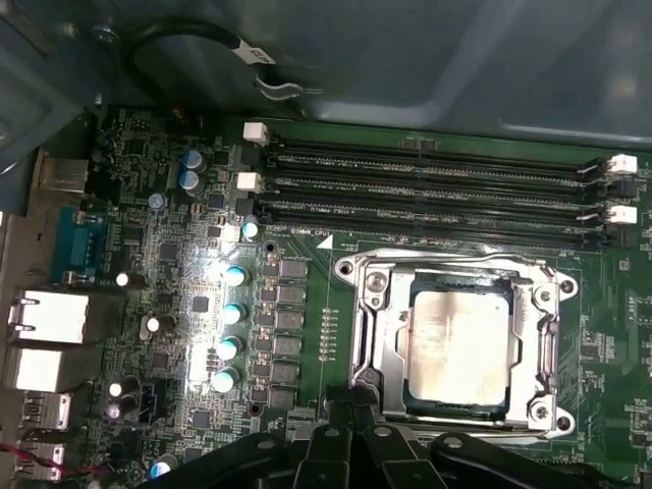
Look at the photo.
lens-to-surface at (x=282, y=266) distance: 16.8 cm
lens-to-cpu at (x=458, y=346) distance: 16.1 cm
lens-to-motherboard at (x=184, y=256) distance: 17.2 cm
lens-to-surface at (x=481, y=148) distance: 17.7 cm
